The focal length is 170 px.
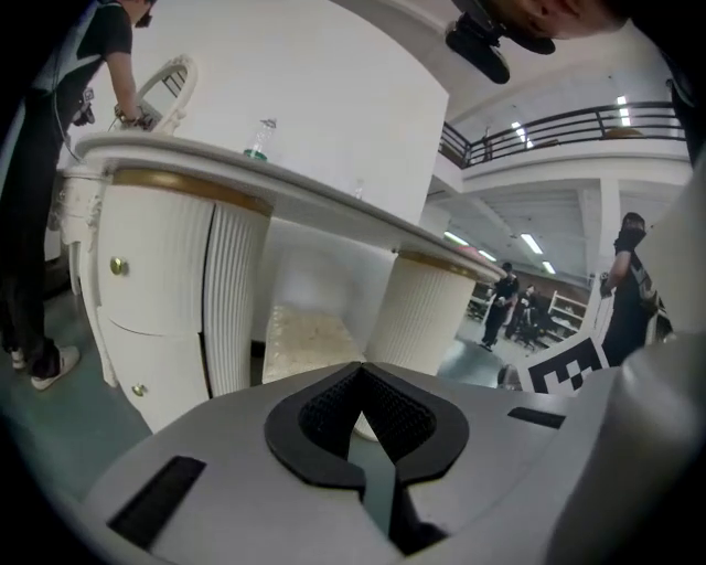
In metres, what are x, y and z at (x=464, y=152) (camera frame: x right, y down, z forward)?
(1.943, -2.343, 2.220)

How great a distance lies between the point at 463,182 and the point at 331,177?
272.1cm

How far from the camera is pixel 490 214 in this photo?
2.55 metres

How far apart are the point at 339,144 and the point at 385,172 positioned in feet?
0.84

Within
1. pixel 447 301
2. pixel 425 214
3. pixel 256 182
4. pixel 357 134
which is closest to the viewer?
pixel 256 182

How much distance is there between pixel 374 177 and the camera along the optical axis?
713mm

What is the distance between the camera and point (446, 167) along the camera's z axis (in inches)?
84.94

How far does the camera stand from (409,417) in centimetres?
6.9

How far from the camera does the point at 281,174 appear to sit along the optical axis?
6.36 inches

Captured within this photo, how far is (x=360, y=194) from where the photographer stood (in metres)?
0.72

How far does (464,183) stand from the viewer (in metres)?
2.21

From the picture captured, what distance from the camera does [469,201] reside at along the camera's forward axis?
7.828 feet

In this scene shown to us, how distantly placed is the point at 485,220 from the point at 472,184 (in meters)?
1.04

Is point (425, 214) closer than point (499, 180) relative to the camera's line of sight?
No

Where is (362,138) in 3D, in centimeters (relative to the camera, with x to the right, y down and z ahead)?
(2.7, -68.2, 64.0)

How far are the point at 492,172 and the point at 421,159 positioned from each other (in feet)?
6.70

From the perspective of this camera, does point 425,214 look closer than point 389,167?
No

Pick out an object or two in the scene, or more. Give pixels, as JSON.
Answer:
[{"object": "stool", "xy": [305, 338]}]
